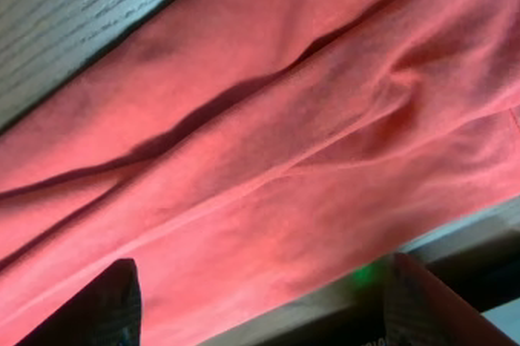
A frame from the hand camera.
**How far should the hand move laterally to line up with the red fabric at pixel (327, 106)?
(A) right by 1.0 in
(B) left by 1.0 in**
A

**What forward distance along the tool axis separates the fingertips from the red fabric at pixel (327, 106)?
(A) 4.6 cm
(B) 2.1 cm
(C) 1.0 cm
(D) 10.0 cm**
D

